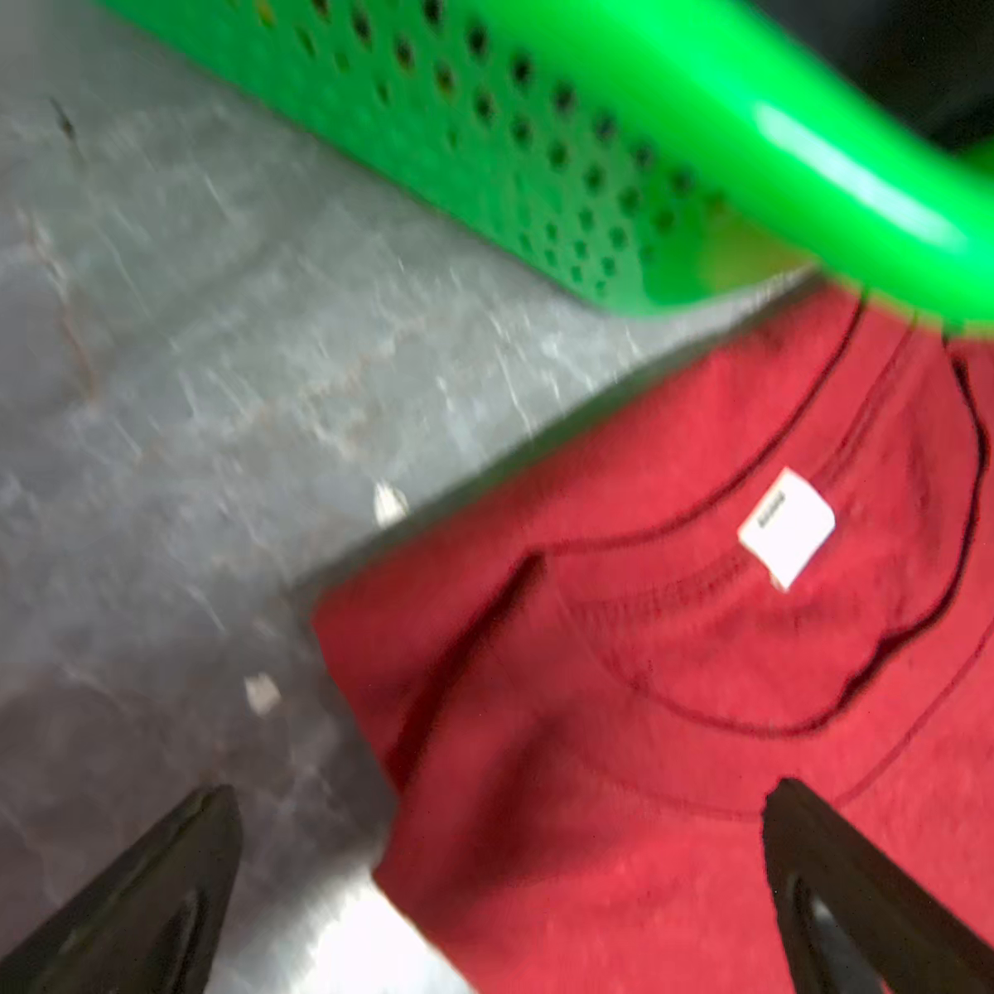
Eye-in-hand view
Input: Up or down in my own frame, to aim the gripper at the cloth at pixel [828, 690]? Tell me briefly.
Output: The gripper should go down.
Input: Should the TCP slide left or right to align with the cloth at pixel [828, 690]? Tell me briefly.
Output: Right.
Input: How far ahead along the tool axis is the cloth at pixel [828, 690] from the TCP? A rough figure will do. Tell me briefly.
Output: About 0.05 m along the axis.
